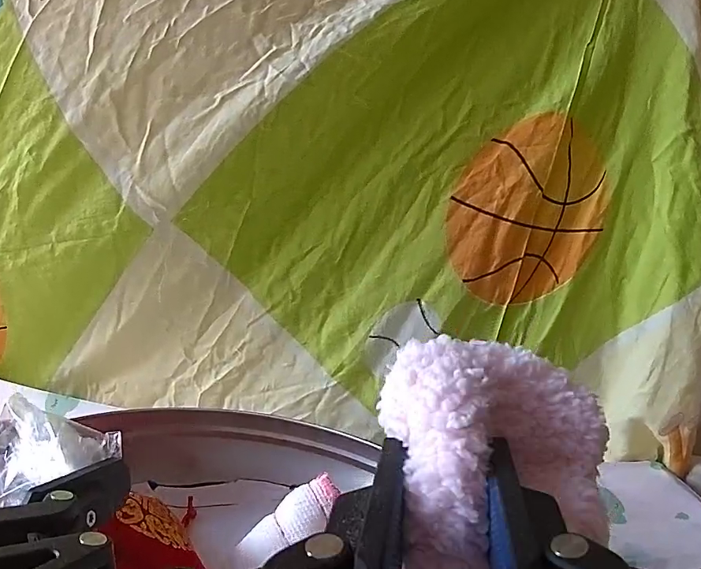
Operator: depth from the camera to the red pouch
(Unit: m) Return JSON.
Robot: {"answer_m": 0.172}
